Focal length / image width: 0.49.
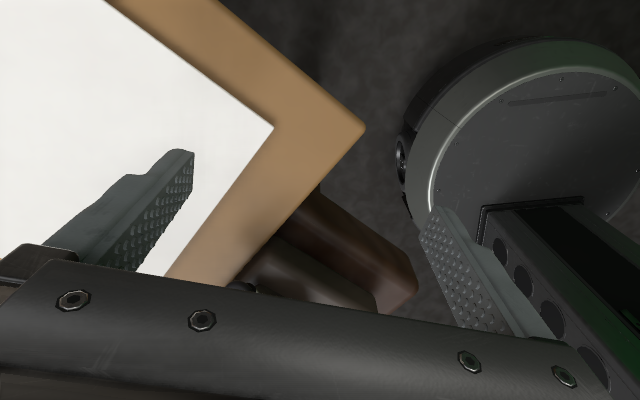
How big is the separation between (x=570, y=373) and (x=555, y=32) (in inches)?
40.24

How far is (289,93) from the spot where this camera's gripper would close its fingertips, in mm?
55

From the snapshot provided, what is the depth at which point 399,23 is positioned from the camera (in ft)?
2.618

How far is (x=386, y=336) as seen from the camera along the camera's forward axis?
6.3 cm

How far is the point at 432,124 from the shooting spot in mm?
710

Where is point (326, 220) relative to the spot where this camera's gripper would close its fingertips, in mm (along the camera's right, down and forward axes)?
(7, 15, 77)

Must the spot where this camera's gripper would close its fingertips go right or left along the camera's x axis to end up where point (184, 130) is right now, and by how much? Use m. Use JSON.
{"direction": "left", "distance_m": 0.068}

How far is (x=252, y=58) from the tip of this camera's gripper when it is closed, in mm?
73

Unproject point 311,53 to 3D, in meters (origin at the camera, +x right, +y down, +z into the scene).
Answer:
(-0.022, -0.372, 0.829)

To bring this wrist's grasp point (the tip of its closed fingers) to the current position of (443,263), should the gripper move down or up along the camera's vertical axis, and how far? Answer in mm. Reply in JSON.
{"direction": "down", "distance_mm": 27}

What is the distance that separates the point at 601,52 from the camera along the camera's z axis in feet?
2.118

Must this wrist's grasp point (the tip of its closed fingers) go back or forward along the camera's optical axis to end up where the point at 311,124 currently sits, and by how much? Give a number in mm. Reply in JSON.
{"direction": "forward", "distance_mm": 19}

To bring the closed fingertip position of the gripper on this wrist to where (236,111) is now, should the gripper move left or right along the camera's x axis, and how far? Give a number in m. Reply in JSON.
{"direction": "left", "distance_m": 0.040}

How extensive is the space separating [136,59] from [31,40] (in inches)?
1.80

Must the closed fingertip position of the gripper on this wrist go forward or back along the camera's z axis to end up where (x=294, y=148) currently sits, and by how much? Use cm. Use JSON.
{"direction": "forward", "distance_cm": 2.5}

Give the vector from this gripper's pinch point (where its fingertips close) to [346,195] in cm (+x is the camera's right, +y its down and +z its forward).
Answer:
(8.6, -1.3, 88.0)

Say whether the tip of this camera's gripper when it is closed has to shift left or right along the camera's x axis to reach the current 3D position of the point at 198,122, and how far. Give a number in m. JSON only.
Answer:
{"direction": "left", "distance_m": 0.060}

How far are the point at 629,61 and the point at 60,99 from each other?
1.197 metres

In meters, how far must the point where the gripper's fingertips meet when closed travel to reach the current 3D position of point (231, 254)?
0.090

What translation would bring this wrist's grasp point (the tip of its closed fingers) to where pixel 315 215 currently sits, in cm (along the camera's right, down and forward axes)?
(-0.1, 1.2, 7.2)
